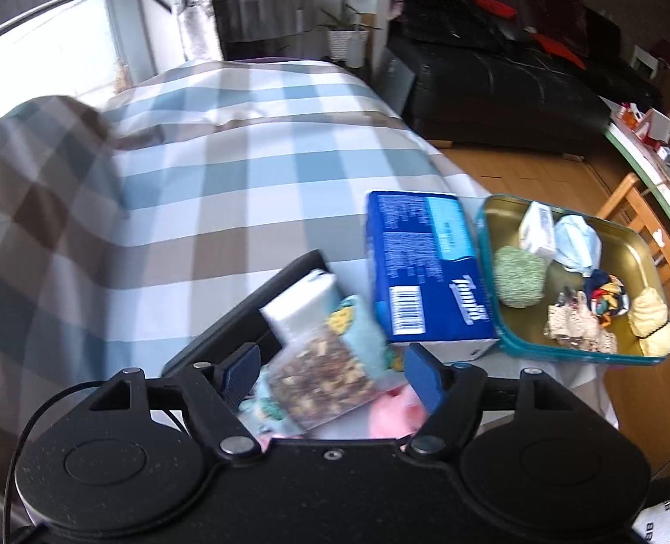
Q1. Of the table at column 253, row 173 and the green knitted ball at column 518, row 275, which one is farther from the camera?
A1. the table

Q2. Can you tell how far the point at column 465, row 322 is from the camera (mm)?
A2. 231 millimetres

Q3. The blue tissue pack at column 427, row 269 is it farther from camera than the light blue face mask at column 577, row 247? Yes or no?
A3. no

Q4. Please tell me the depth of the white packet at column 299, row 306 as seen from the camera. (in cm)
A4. 22.2 centimetres

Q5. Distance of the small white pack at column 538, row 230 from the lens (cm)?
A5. 30.6 centimetres

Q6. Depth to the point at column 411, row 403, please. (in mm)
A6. 210 millimetres

